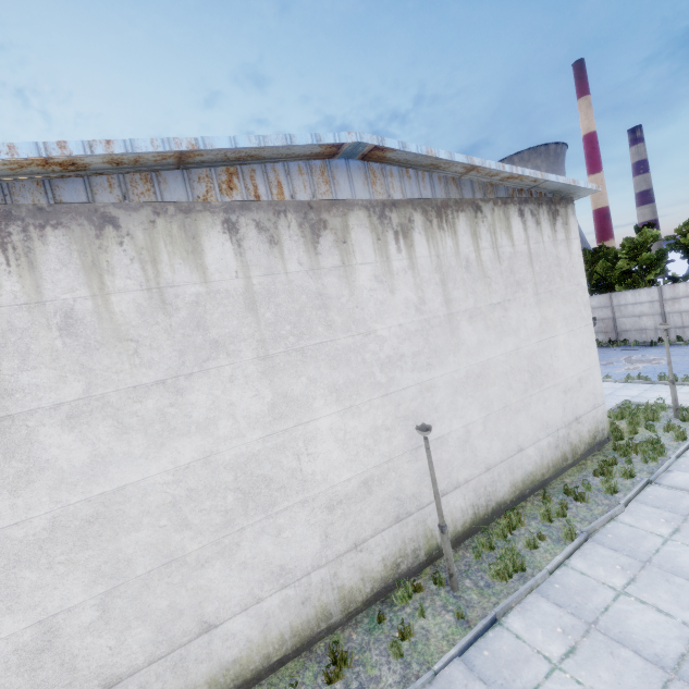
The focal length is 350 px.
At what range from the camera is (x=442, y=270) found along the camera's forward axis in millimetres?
8185

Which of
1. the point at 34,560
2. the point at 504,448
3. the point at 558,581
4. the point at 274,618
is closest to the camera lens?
the point at 34,560

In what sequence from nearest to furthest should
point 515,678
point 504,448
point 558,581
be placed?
point 515,678, point 558,581, point 504,448

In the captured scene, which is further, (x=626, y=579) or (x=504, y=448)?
(x=504, y=448)

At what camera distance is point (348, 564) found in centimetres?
671

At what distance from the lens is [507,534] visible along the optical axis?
8110 millimetres

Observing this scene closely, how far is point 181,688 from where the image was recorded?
17.3 ft

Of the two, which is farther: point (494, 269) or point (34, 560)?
point (494, 269)

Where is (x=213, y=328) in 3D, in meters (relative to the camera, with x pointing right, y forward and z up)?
(-2.14, 5.70, 0.27)

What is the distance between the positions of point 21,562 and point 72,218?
459 cm

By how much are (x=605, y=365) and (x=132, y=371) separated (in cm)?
2410

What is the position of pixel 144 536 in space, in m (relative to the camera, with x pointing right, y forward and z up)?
(-2.95, 5.12, -2.82)

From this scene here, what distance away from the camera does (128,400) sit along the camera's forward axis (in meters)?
5.10

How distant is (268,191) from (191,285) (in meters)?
2.22

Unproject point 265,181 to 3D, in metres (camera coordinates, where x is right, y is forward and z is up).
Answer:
(-1.42, 6.21, 2.91)

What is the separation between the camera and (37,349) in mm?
4627

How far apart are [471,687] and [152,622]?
188 inches

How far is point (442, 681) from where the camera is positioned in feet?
17.0

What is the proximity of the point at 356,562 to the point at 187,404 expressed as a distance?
14.7ft

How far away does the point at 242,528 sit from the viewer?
19.0 feet

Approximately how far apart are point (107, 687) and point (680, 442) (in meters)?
14.7

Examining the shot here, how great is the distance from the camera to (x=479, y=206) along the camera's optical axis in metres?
8.88

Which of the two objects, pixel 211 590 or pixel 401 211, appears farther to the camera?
pixel 401 211
